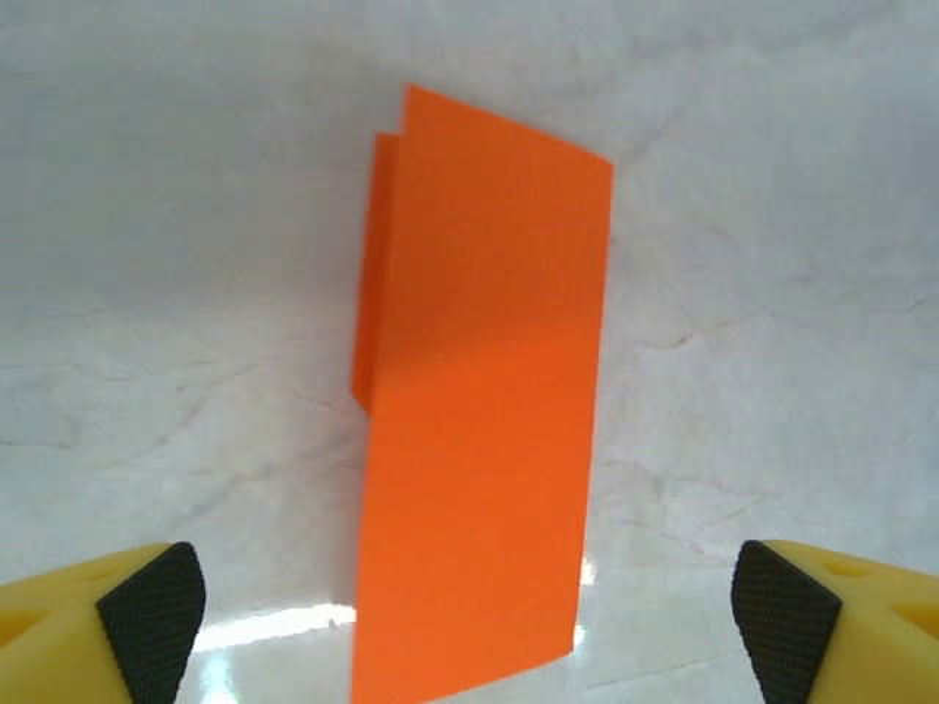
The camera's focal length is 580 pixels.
The gripper needs to line up with the orange paper at x=477, y=345; what side-to-side move does that take? Measure in mm.
=> 5 mm right, roughly.
What's the camera depth reading for the orange paper at x=477, y=345? Measure in mm.
=> The orange paper at x=477, y=345 sits about 192 mm away.
